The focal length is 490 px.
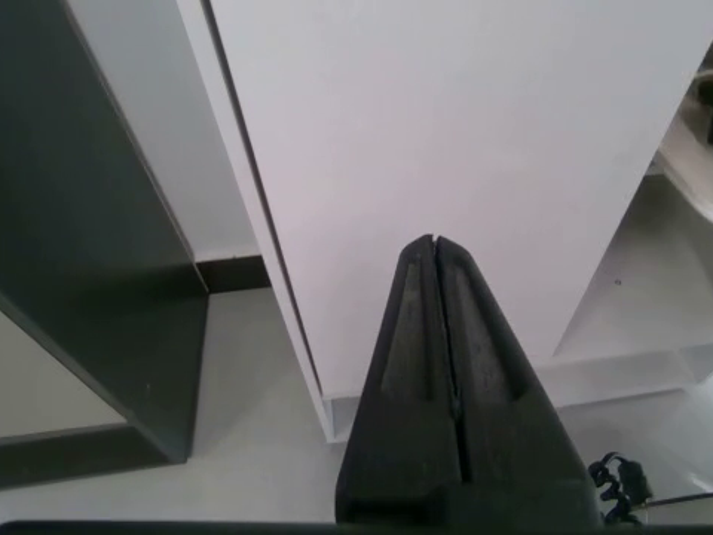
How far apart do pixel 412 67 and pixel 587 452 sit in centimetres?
54.9

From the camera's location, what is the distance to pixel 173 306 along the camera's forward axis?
0.621 metres

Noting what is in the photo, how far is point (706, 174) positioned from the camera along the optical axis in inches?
14.58

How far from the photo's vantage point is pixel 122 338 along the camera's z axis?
48.8cm

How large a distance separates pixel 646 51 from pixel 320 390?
40.1 cm

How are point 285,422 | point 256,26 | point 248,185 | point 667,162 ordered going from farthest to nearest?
point 285,422 > point 667,162 > point 248,185 > point 256,26

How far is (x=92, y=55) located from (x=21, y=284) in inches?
9.98

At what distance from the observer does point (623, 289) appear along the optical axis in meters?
0.561

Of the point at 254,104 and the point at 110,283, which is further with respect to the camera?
the point at 110,283

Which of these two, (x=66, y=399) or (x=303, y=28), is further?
(x=66, y=399)

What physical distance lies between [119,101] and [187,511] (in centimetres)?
46.3

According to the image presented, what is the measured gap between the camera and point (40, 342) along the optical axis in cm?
38.1

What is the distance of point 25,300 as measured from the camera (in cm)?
35.8

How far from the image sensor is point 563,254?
37.2 centimetres

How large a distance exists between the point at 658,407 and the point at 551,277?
14.74 inches

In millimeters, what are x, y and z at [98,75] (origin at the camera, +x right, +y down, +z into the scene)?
(-252, -189, 498)

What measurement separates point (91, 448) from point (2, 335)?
222 mm

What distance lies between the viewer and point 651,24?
9.12 inches

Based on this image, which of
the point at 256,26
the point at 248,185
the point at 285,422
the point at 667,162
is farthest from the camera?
the point at 285,422

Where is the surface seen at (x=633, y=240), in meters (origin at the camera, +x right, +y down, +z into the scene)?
(0.361, -0.036, 0.602)

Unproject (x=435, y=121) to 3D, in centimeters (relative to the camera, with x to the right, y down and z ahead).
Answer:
(4.4, -8.0, 26.5)

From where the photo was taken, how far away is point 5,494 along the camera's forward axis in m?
0.598

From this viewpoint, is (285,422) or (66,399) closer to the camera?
(66,399)
